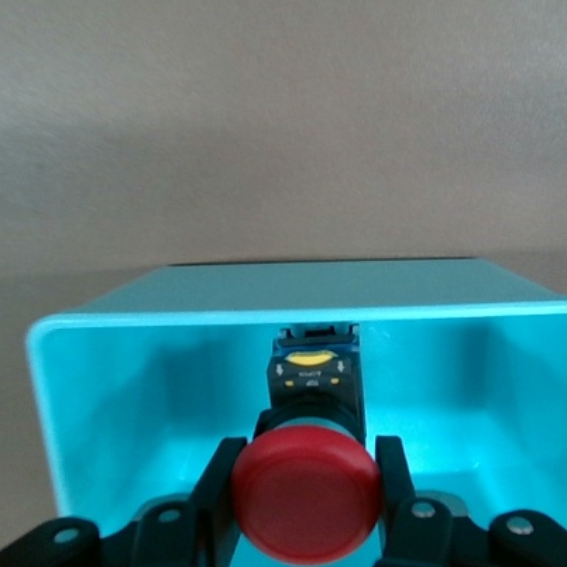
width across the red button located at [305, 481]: 3.6 centimetres
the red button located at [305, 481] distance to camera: 12.9 centimetres
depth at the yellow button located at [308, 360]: 16.2 centimetres
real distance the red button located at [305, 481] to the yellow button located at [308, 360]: 4.0 centimetres
